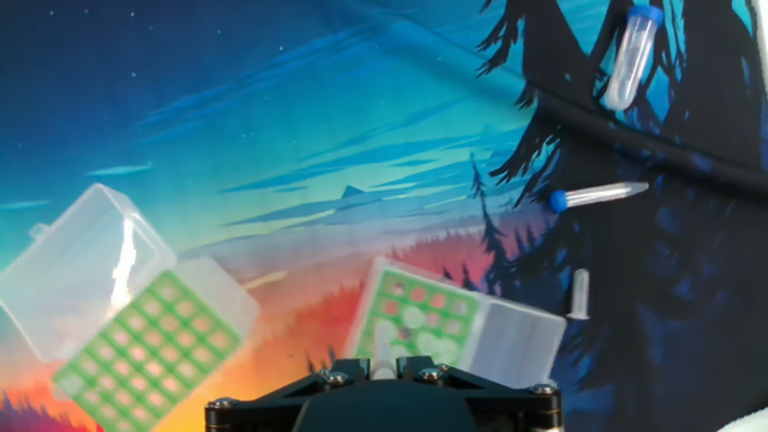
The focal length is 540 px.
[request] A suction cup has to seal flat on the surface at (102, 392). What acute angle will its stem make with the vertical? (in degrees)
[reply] Approx. 2 degrees.
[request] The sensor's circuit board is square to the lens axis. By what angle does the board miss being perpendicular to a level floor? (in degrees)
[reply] Approx. 85 degrees.
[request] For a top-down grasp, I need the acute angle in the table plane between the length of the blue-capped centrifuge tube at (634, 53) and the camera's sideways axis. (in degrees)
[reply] Approx. 77 degrees.
